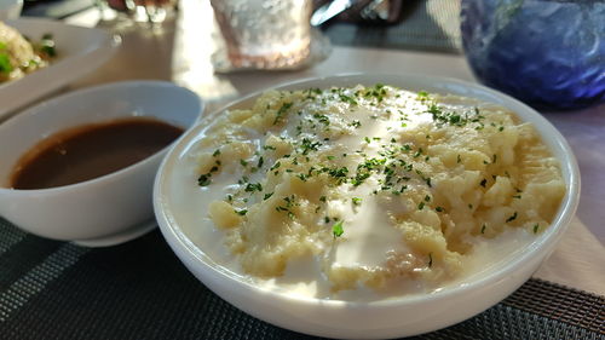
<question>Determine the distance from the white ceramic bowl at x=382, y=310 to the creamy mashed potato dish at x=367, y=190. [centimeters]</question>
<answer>about 5.5 centimeters</answer>
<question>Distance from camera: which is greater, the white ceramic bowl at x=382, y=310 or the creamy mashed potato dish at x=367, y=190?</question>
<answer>the creamy mashed potato dish</answer>
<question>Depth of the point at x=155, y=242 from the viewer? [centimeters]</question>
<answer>about 36.3 centimeters</answer>
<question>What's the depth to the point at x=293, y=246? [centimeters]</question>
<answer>about 27.9 centimeters</answer>
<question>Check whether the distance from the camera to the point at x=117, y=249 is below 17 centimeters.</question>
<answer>nope</answer>
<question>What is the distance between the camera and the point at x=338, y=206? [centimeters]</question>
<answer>about 29.4 centimeters</answer>
